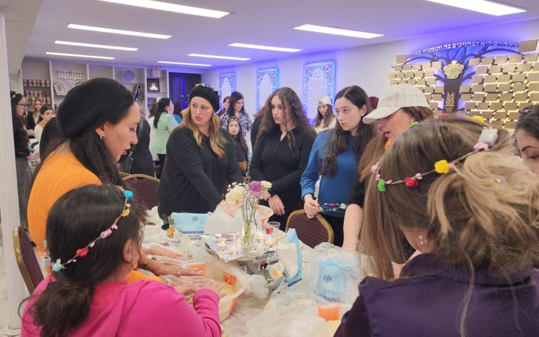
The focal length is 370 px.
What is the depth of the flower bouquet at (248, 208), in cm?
168.5
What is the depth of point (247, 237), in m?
1.672
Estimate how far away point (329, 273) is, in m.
1.435
